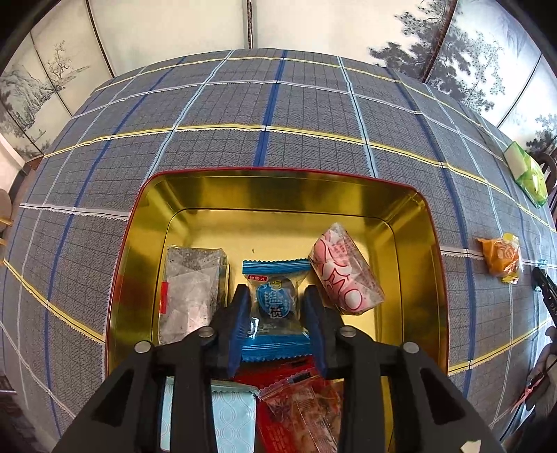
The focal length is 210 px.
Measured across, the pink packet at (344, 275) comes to 2.8 cm.
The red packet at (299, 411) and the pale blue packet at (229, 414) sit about 3.6 cm from each other.
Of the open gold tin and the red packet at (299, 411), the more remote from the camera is the open gold tin.
